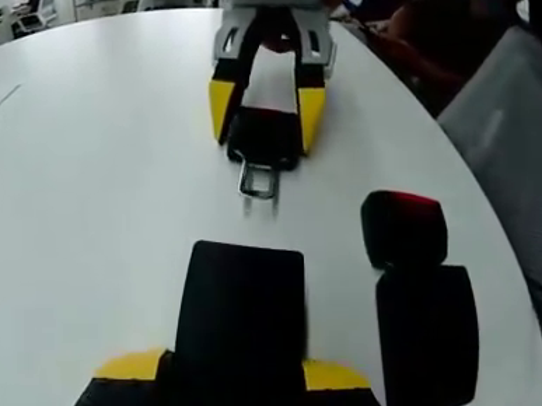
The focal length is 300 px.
Q: Is the gap between the camera and pixel (59, 73) smaller than 10 inches? True or false?
A: False
Q: In the actual world, pixel (216, 161) is how far from pixel (172, 4) (inches)?
A: Roughly 98.4 inches
Q: depth from camera for pixel (342, 62)
[inches]
A: Roughly 15.8 inches
Q: What distance is there between pixel (342, 62) and pixel (405, 184) (inches)?
A: Roughly 10.3 inches
